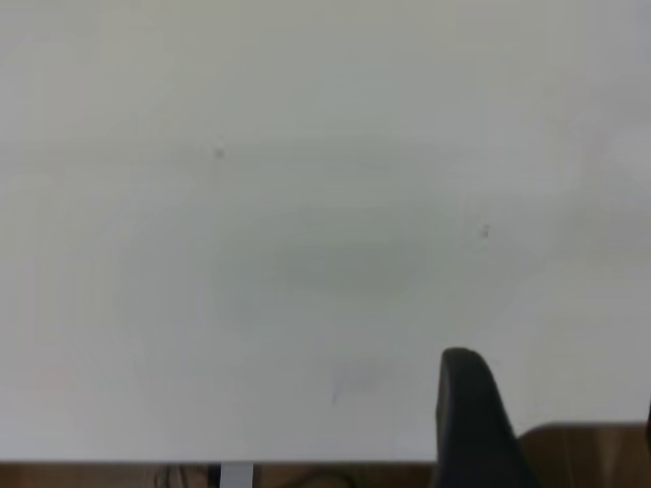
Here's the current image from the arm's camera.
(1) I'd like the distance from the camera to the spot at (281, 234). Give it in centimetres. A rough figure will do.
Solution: 46 cm
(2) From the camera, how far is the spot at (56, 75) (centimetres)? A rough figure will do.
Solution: 52 cm
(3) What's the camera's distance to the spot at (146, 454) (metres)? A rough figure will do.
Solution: 0.40 m
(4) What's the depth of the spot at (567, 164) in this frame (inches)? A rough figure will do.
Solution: 19 in
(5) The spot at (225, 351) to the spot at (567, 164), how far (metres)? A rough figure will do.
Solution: 0.29 m
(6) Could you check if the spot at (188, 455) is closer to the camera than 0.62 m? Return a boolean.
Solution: True
